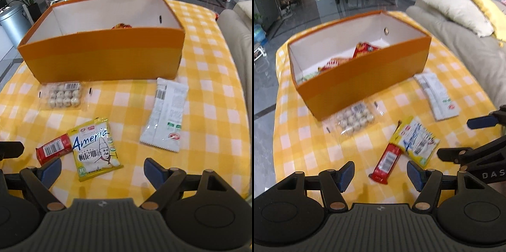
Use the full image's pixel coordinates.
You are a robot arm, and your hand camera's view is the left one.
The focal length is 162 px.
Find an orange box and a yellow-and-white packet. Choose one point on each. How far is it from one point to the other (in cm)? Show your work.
Orange box: pixel (105, 56), depth ≈ 26.1 cm
Yellow-and-white packet: pixel (96, 146), depth ≈ 23.2 cm
Gap across the image ≈ 14.9 cm
Depth gap = 26.1 − 23.2 = 2.9 cm
Distance = √(gap across the image² + depth gap²) = √(14.9² + 2.9²) = 15.2 cm
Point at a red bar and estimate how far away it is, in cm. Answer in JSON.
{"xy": [54, 147], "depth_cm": 24.9}
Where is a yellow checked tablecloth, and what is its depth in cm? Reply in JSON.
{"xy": [208, 97], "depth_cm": 26.0}
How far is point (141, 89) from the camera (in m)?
0.293
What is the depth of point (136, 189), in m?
0.213
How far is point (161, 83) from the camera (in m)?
0.283
